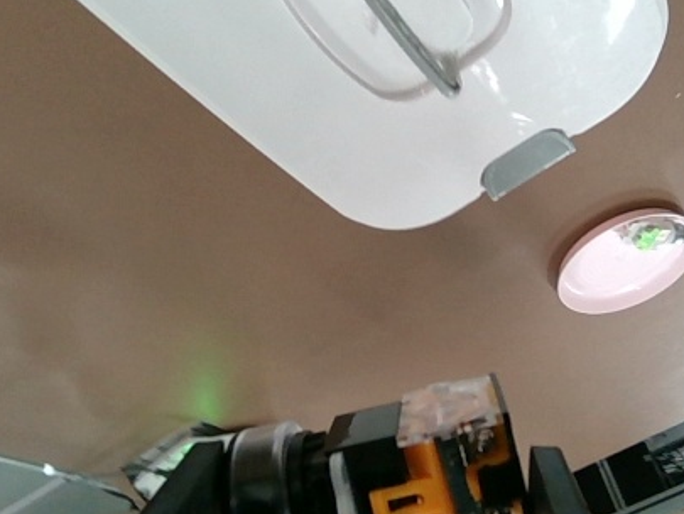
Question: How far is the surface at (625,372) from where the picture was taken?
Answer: 102.5 cm

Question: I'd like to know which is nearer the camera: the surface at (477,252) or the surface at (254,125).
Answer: The surface at (254,125)

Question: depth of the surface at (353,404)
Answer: 94.0 cm

